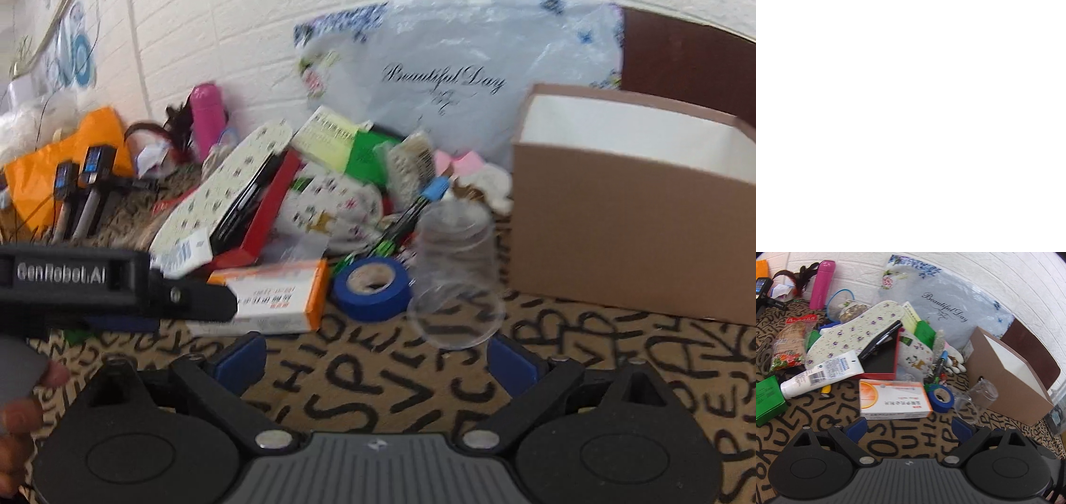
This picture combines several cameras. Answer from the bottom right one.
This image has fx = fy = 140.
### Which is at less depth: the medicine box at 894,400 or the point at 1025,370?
Pretty sure it's the medicine box at 894,400.

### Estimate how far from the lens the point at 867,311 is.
Depth: 0.242 m.

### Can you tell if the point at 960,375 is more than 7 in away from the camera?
Yes.

